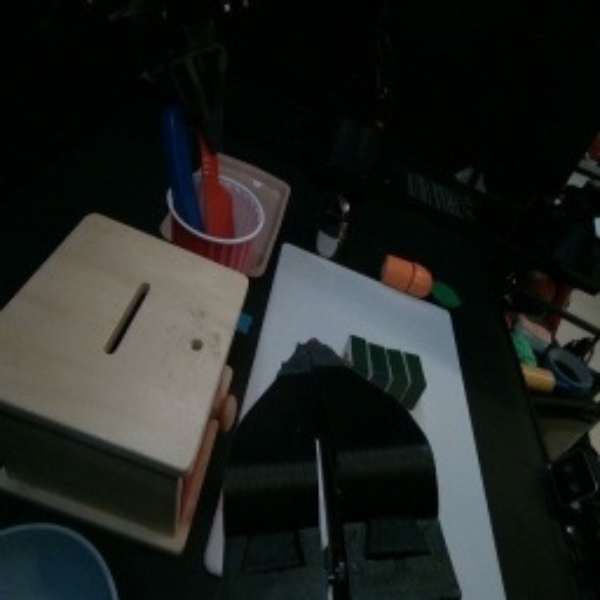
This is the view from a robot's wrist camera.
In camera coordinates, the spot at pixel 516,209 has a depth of 887 mm.
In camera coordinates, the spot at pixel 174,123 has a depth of 335 mm.
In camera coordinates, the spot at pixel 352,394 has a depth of 95 mm.
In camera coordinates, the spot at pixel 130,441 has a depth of 212 mm.
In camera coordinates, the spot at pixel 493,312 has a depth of 615 mm.
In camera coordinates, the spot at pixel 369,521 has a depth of 70 mm.
